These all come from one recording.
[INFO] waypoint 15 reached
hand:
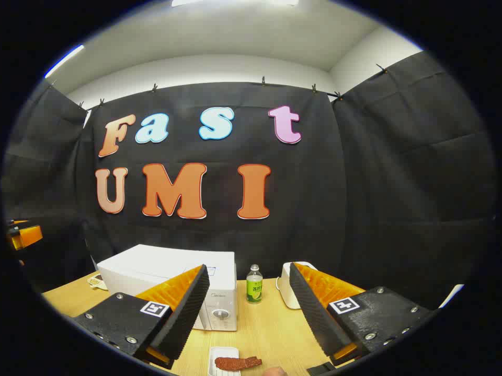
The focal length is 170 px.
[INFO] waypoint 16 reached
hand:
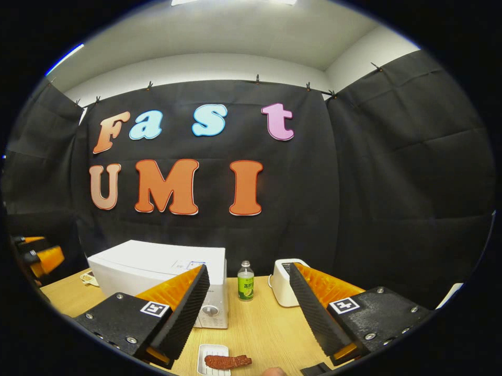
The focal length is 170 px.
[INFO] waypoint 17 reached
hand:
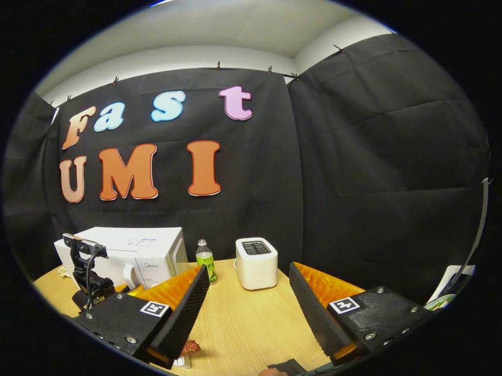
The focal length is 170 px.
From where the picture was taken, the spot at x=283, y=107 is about 94.6 cm away.
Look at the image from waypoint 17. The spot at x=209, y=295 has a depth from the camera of 44.0 cm.
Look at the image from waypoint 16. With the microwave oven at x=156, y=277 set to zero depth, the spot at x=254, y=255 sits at 49.2 cm.
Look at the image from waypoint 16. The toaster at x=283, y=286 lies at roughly 46.6 cm from the camera.
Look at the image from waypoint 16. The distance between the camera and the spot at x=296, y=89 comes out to 97.0 cm.
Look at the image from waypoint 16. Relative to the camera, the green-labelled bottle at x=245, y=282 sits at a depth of 51.0 cm.
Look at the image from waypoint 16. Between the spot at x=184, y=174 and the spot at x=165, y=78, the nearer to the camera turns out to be the spot at x=184, y=174.
